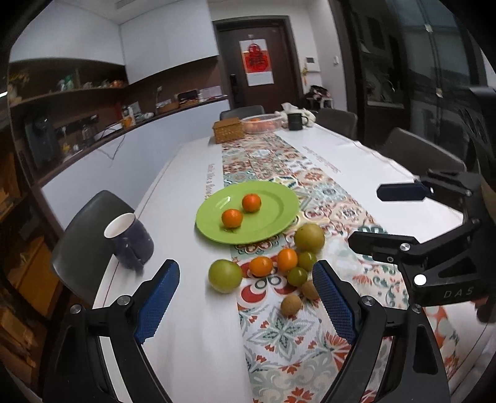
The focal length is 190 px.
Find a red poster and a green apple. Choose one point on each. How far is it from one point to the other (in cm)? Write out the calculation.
Red poster: at (256, 62), depth: about 187.2 cm
Green apple: at (225, 275), depth: about 23.9 cm
Gap in the image plane: about 196.6 cm
Depth gap = 187.2 - 23.9 = 163.3 cm
Total distance = sqrt(gap in the image plane^2 + depth gap^2) = sqrt(196.6^2 + 163.3^2) = 255.6 cm
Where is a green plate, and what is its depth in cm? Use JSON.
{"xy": [272, 223], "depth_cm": 35.4}
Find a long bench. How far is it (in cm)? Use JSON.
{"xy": [192, 341], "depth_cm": 20.1}
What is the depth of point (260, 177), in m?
0.54
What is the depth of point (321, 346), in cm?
16.9
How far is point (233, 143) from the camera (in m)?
0.92
